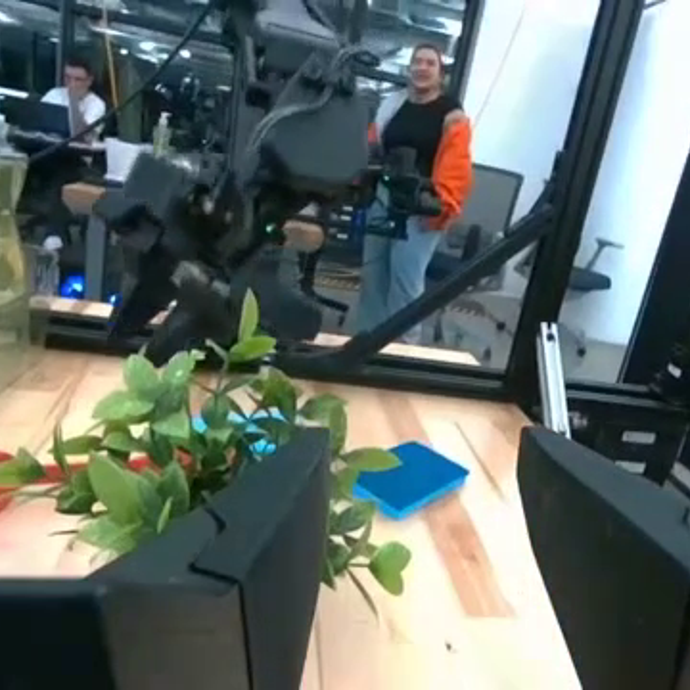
**If a reach ended at the blue brush near column 403, row 487 instead of the plant near column 165, row 453, which way must the arm go to fix it, right or left?**
left

**Does the left side of the frame lie nearer to the plant near column 165, row 453 than the right side does?**
yes

**Of the blue brush near column 403, row 487 and the plant near column 165, row 453, is the blue brush near column 403, row 487 the one that isn't nearer the camera?**
yes

